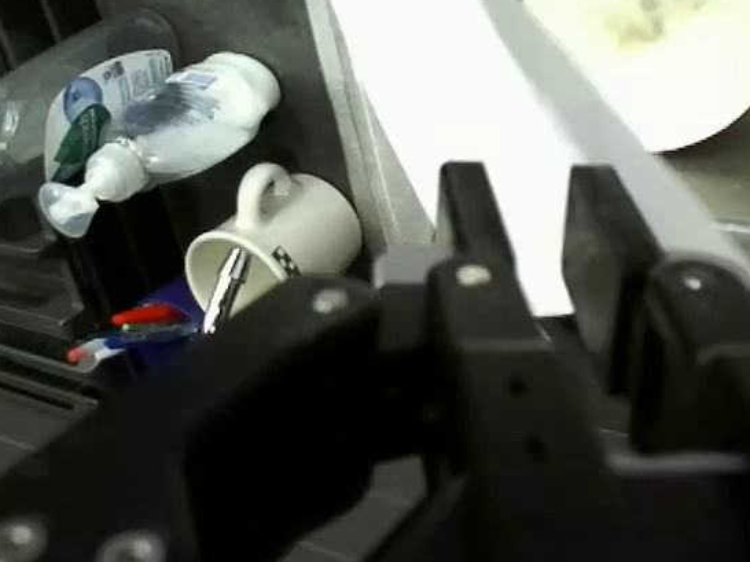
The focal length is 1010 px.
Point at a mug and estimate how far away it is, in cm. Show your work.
Position in the image: (294, 232)
Edges: (186, 263), (347, 199)
Size in the image = √((347 - 186)² + (263 - 199)²) = 173 px
Actual size ≈ 10.8 cm
Distance from the camera = focal length × actual size / size in the image = 1010 × 10.8 / 173 = 63.1 cm
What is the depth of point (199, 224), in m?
0.701
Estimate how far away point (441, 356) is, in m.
0.110
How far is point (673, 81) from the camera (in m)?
0.581
